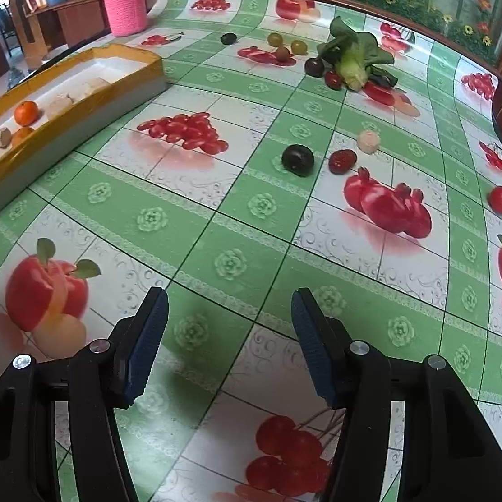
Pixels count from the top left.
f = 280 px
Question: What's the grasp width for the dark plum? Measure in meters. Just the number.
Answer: 0.027

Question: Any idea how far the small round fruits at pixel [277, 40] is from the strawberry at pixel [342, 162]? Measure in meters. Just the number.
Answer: 0.276

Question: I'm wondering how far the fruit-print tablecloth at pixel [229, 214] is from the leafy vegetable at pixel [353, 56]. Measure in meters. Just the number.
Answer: 0.277

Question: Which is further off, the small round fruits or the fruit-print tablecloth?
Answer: small round fruits

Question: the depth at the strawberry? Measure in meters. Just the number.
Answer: 0.213

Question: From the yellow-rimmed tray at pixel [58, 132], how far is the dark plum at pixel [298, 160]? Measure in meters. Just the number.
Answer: 0.212

